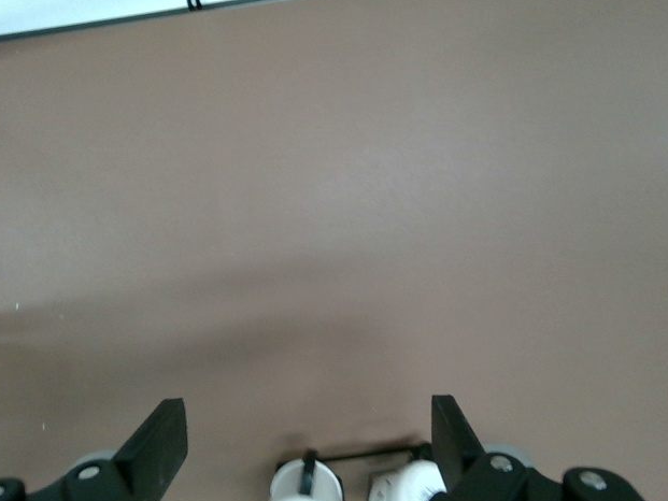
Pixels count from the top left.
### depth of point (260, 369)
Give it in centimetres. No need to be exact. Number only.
61

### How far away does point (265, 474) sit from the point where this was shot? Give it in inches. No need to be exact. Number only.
25

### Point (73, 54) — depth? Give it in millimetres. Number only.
576

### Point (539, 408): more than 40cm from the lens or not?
yes

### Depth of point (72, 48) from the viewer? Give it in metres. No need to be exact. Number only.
0.58

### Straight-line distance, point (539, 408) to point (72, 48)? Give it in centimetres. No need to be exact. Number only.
84

